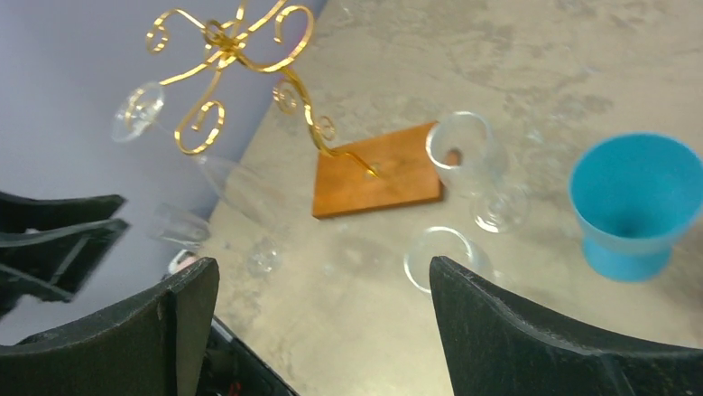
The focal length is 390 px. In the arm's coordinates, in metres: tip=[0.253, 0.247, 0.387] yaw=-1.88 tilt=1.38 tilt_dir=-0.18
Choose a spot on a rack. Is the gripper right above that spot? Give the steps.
Rack: at (226, 54)
Where the gripper would land: (517, 359)
Error right in the image ≈ -0.144 m
Error up in the image ≈ 0.250 m
Image right, in the arm's axes = (cos(yaw), sin(yaw)) = (cos(-1.88), sin(-1.88)) = (-0.304, -0.953)
Image up, in the arm's axes = (-sin(yaw), cos(yaw)) = (0.953, -0.304)
Move = error right · image right + error up · image up = -0.144 · (-0.304, -0.953) + 0.250 · (0.953, -0.304) = (0.282, 0.061) m
New position = tip + move = (0.253, 0.247) + (0.282, 0.061) = (0.535, 0.308) m
Distance to move = √(0.282² + 0.061²) = 0.289 m
Lined up (within 0.02 m)? 0.289 ≥ 0.02, so no
